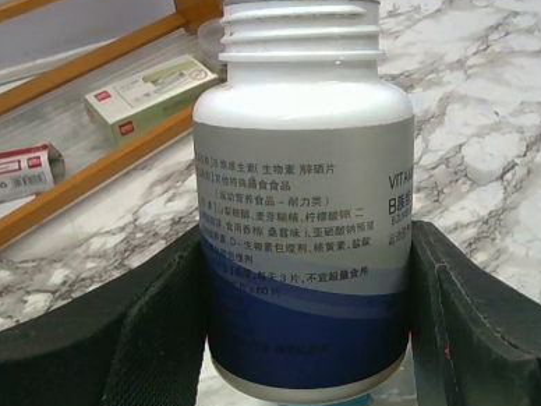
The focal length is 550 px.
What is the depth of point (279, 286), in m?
0.111
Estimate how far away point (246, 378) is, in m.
0.119
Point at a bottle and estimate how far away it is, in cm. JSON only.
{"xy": [303, 141], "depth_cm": 10.4}
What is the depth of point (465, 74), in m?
0.591
